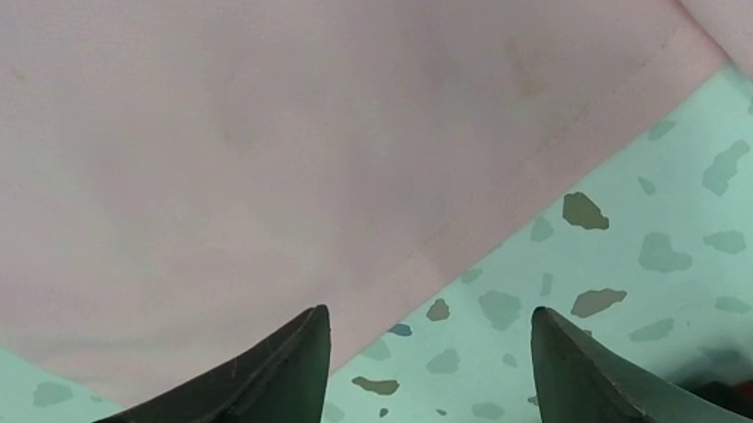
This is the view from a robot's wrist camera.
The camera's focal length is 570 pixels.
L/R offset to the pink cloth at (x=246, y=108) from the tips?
56mm left.
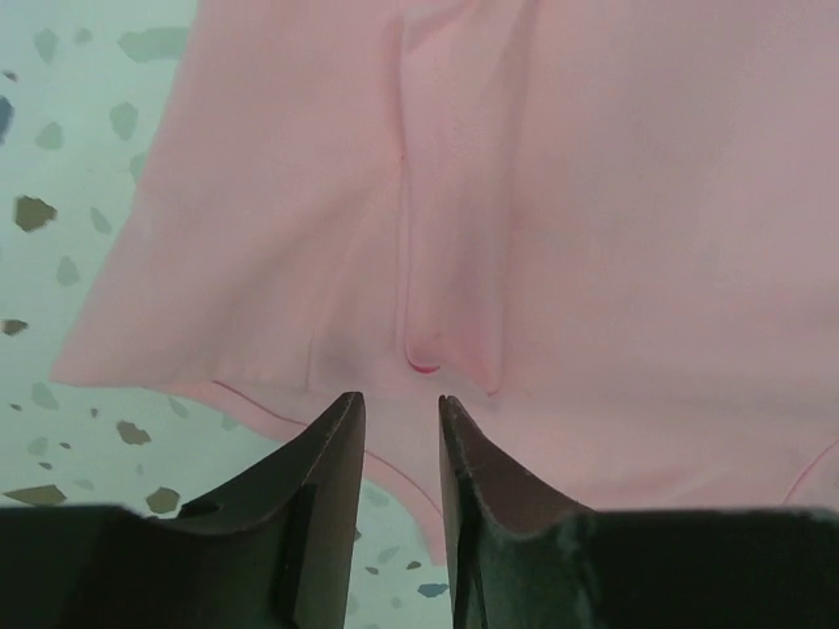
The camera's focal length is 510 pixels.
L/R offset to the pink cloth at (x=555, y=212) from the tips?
60mm right.
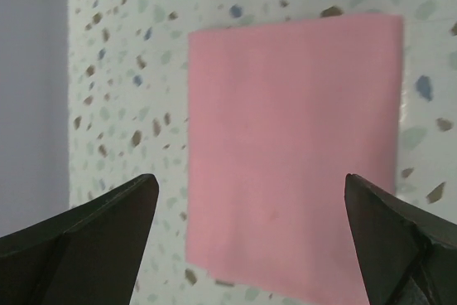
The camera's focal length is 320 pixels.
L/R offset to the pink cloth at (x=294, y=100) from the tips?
33mm right.
